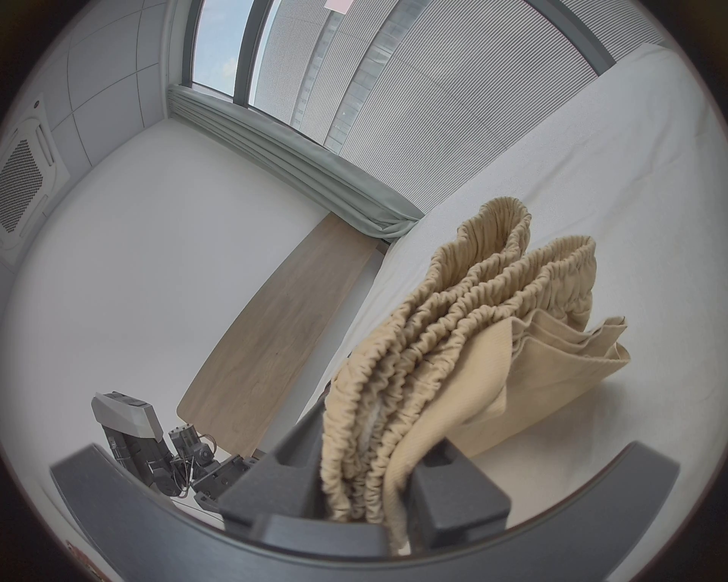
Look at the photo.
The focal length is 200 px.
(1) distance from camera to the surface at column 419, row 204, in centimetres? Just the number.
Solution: 112.8
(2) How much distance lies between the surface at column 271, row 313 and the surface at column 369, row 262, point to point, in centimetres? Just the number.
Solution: 65.6
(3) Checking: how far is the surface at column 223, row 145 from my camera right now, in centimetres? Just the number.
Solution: 112.9
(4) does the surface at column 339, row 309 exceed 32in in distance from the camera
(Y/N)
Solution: Y.
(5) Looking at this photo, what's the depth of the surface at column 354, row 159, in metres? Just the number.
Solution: 1.082
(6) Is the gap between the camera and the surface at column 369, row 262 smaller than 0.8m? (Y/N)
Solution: N.
